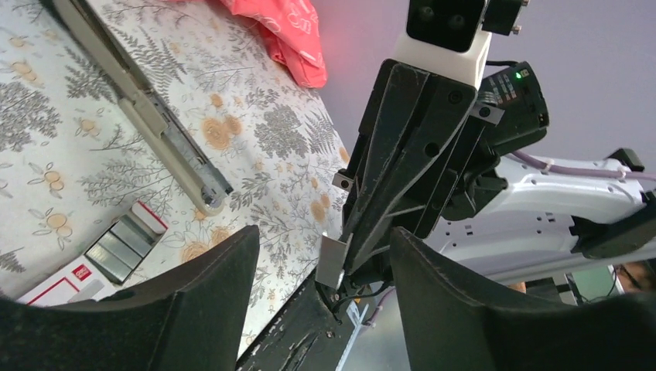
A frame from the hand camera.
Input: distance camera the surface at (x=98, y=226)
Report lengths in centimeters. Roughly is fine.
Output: 28
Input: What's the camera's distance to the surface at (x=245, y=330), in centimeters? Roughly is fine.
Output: 36
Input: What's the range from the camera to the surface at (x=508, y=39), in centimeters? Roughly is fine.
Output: 64
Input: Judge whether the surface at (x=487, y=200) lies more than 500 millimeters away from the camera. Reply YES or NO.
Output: NO.
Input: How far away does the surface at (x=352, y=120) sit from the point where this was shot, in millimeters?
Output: 811
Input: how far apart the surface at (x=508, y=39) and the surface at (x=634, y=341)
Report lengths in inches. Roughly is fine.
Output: 29
